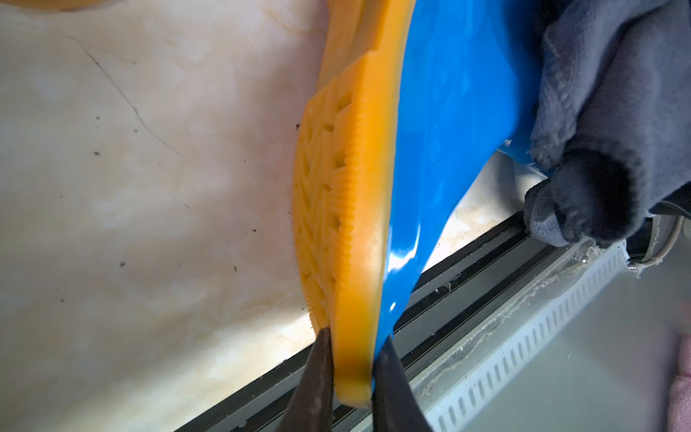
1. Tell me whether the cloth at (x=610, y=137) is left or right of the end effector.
right
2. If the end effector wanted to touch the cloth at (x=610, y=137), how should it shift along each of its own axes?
right by 5.2 inches / up by 2.5 inches / forward by 2.4 inches
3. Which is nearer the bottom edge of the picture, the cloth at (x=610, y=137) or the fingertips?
the fingertips
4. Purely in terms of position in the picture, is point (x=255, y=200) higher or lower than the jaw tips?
higher
